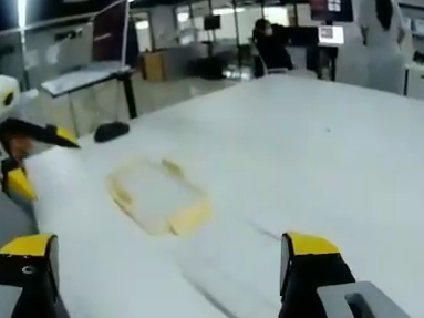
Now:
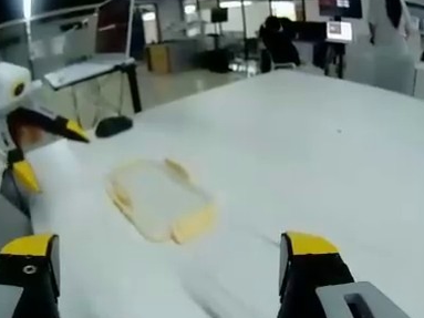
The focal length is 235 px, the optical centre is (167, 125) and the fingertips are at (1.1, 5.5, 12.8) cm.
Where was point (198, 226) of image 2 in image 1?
[195, 219]
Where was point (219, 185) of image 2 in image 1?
[214, 181]
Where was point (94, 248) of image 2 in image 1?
[96, 243]
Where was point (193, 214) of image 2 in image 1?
[189, 208]
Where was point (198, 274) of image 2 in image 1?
[196, 262]
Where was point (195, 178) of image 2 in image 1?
[191, 176]
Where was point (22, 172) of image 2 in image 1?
[17, 179]
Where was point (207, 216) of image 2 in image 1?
[203, 210]
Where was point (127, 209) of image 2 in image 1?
[127, 206]
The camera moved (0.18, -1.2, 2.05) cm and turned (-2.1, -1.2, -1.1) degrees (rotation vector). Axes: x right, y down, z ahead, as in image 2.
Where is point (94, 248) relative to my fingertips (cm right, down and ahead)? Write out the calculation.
In image 1: (96, 243)
Lens distortion: too large to triangulate
Depth ≈ 24.9 cm
Right of the camera ≈ -8.9 cm
Down from the camera ≈ 15.0 cm
Offset = (right, down, depth) − fingertips = (-8.9, 15.0, 24.9) − (1.1, 5.5, 12.8) = (-10.0, 9.5, 12.1) cm
Is that point where the fingertips would close? no
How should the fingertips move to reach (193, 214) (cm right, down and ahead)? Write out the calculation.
In image 1: (189, 208)
Lens distortion: small
With the camera's turn undone = (189, 208) rotated by (2.1, 1.2, 1.1) degrees = (192, 199)
Disparity in y = 199 − 214 = -15 px
Pixels from centre = 199 − 125 = 74 px
Depth = (focal length × move down − pixels from centre × move ahead) ÷ disparity = (235 × (-1.2) − 74 × 2.05) ÷ (-15) = (-282 − 151.7) ÷ (-15) = -433.7 ÷ (-15) = 28.9 cm
Right of the camera ≈ 3.4 cm
Down from the camera ≈ 11.5 cm
Offset = (right, down, depth) − fingertips = (3.4, 11.5, 28.9) − (1.1, 5.5, 12.8) = (2.3, 6.0, 16.1) cm
Is that point where the fingertips would close? no
